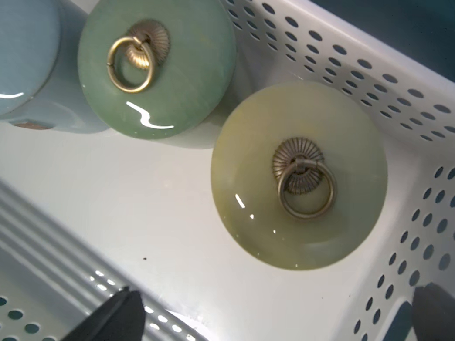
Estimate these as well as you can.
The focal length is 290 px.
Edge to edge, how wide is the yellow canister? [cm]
7.8 cm
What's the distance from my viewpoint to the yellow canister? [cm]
12.9 cm
